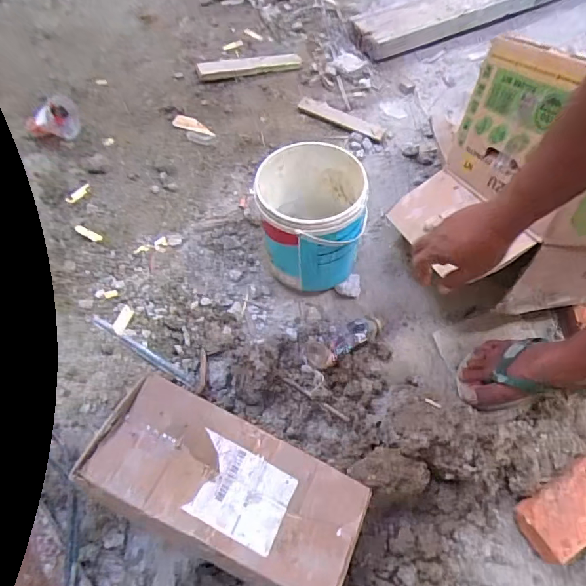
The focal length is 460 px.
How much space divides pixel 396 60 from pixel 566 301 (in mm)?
735

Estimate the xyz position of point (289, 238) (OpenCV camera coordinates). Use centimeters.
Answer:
(-0.6, -8.4, 70.3)

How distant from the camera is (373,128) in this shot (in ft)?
3.41

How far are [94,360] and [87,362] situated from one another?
10mm

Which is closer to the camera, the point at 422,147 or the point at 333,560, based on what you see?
the point at 333,560

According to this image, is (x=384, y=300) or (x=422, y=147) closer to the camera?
(x=384, y=300)

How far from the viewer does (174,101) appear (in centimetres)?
105.2

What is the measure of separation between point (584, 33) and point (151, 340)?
4.707ft

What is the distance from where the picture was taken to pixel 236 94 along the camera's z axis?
108.1 cm

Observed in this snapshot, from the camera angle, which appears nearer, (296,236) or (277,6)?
(296,236)

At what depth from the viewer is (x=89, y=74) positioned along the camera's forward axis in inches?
43.87

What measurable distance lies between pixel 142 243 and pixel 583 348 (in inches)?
29.96

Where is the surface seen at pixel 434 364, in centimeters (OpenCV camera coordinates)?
(24.3, 12.2, 79.0)

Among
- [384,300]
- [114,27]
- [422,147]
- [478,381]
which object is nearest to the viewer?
[478,381]

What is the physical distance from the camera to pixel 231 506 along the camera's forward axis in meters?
0.53

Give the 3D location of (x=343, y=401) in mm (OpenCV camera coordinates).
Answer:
(82, 177, 753)

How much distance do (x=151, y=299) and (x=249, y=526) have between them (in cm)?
44.0

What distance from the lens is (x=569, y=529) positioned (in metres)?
0.64

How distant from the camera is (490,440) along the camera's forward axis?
0.65 meters

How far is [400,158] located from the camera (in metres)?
1.01

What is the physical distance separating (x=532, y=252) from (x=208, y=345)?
1.730 ft

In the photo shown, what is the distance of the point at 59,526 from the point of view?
581mm

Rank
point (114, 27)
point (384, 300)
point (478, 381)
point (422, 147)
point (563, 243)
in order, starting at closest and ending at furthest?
point (563, 243), point (478, 381), point (384, 300), point (422, 147), point (114, 27)
